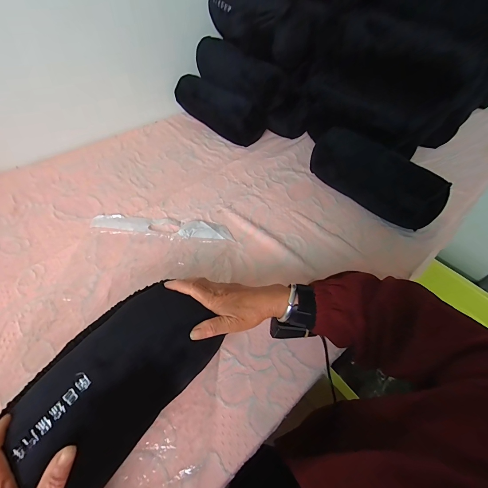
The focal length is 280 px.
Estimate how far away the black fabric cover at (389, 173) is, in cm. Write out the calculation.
Opposite edges: (315, 143), (441, 212)
Physical span ~ 32.4 cm
Apparent span = sqrt((441 - 315)**2 + (212 - 143)**2) = 144 px
Distance from the camera = focal length * physical span / apparent span = 280 * 32.4 / 144 = 63.0 cm
